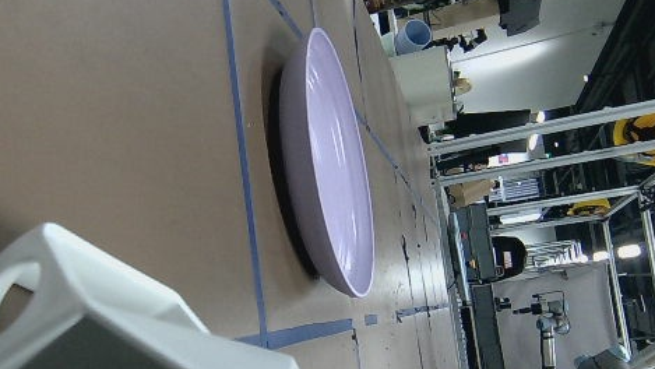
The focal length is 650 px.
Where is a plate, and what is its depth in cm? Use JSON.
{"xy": [348, 246], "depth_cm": 53.5}
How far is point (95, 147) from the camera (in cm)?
21.5
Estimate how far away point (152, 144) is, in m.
0.254
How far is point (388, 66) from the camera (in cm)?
119.9
